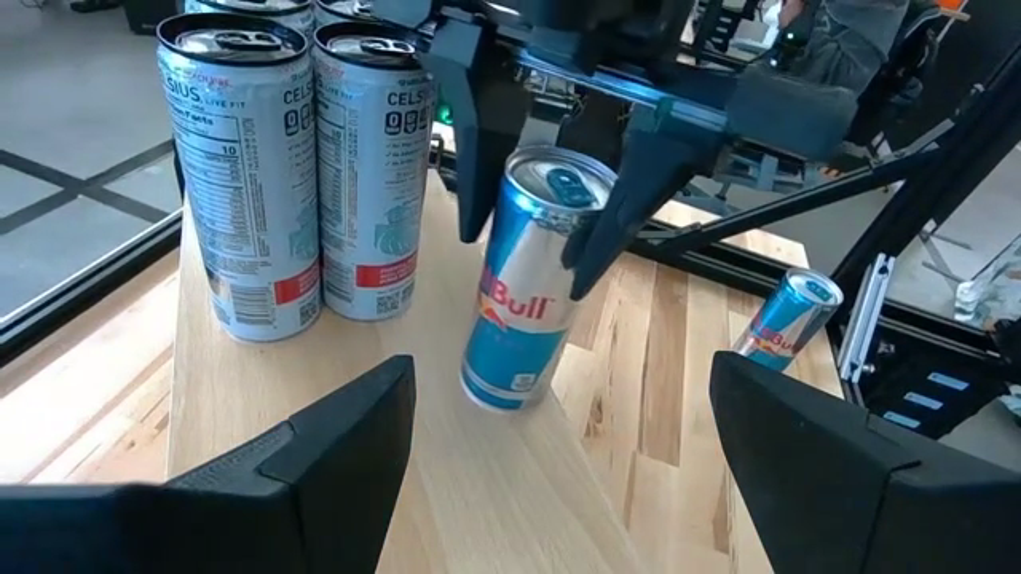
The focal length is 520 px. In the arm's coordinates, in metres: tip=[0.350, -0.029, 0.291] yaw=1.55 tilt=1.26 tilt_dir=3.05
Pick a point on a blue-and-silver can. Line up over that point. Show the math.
Blue-and-silver can: pixel (522, 303)
Spot straight below the gripper: below the image
Error right in the image ≈ 0.008 m
Error up in the image ≈ 0.107 m
Image right, in the arm's axes = (cos(yaw), sin(yaw)) = (cos(1.55), sin(1.55)) = (0.021, 1.000)
Image up, in the arm's axes = (-sin(yaw), cos(yaw)) = (-1.000, 0.021)
Move = error right × image right + error up × image up = 0.008 × (0.021, 1.000) + 0.107 × (-1.000, 0.021) = (-0.107, 0.010) m
Target = tip + move = (0.350, -0.029) + (-0.107, 0.010) = (0.243, -0.019) m
Distance to move = √((-0.107)² + 0.010²) = 0.107 m
Lined up already (within 0.02 m)? 0.107 ≥ 0.02, so no
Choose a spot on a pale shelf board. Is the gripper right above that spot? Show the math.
Pale shelf board: pixel (303, 370)
Spot straight below the gripper: below the image
Error right in the image ≈ -0.095 m
Error up in the image ≈ 0.119 m
Image right, in the arm's axes = (cos(yaw), sin(yaw)) = (cos(1.55), sin(1.55)) = (0.021, 1.000)
Image up, in the arm's axes = (-sin(yaw), cos(yaw)) = (-1.000, 0.021)
Move = error right × image right + error up × image up = -0.095 × (0.021, 1.000) + 0.119 × (-1.000, 0.021) = (-0.121, -0.093) m
Target = tip + move = (0.350, -0.029) + (-0.121, -0.093) = (0.229, -0.122) m
Distance to move = √((-0.121)² + (-0.093)²) = 0.153 m
Lined up (within 0.02 m)? 0.153 ≥ 0.02, so no
